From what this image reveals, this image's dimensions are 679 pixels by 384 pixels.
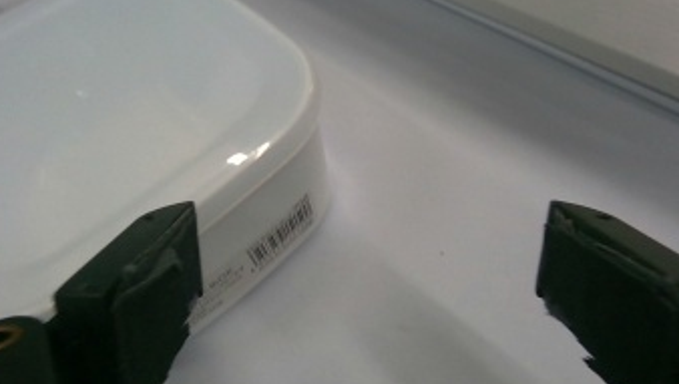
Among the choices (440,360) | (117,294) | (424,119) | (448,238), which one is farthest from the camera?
(424,119)

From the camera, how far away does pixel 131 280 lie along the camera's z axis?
7.1cm

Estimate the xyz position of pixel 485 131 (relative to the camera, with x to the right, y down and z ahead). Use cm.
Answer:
(6.1, -2.5, 18.4)

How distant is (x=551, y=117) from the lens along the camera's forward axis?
7.21 inches

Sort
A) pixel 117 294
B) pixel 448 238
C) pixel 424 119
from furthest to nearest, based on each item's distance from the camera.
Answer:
1. pixel 424 119
2. pixel 448 238
3. pixel 117 294

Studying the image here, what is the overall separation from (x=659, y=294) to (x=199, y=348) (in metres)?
0.133

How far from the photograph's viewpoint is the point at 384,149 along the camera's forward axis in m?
0.185

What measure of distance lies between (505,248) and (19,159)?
16.4cm

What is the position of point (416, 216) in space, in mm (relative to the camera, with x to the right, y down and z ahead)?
(29, 9, 166)

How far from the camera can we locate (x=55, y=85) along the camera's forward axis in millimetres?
147

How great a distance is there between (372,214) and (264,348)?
6.3 cm

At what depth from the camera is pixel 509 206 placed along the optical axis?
0.537 ft

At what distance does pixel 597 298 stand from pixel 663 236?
0.098 metres

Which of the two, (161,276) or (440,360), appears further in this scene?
(440,360)

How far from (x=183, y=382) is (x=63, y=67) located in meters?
0.116

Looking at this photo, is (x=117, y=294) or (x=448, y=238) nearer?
(x=117, y=294)

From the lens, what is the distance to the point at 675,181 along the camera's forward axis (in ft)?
0.527

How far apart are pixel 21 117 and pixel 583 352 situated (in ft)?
0.639

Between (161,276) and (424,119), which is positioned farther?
(424,119)

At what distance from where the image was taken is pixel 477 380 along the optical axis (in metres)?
0.133

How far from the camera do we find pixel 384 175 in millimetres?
178

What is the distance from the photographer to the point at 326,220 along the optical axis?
0.558 ft

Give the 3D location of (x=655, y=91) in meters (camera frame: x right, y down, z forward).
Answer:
(0.126, -0.040, 0.175)
